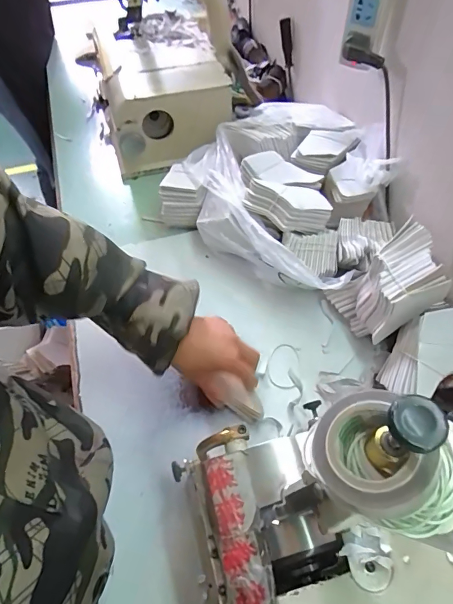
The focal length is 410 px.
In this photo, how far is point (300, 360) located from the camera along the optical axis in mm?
585

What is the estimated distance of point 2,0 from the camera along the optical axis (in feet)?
3.253

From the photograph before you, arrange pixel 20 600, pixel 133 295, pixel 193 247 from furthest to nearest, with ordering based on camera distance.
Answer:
pixel 193 247, pixel 133 295, pixel 20 600

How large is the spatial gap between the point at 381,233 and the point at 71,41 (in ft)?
3.603

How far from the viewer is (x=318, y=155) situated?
67.2cm

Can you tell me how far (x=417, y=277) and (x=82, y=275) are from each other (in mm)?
378

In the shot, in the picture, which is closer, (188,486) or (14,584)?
(14,584)

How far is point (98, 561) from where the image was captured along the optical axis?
0.358 metres

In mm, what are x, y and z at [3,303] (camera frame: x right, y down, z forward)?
(-214, 4, 403)

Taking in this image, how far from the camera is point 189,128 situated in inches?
31.34

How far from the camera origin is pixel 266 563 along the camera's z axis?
31.4 cm

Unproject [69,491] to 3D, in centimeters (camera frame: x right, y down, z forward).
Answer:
(-14.9, 18.3, 38.1)

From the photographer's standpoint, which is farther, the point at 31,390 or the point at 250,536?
the point at 31,390

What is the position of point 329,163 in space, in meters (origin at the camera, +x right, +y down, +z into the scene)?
(0.169, -0.220, 0.666)

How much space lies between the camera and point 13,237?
39.3 cm

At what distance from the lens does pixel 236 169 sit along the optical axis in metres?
0.685

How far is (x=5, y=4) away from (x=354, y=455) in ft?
4.042

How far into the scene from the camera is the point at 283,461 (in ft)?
1.202

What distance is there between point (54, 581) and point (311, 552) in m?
0.204

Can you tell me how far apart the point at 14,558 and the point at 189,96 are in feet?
2.398

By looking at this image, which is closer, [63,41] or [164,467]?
[164,467]

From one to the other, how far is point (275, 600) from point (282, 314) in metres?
0.402

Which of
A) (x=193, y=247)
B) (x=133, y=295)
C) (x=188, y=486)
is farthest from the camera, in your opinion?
(x=193, y=247)
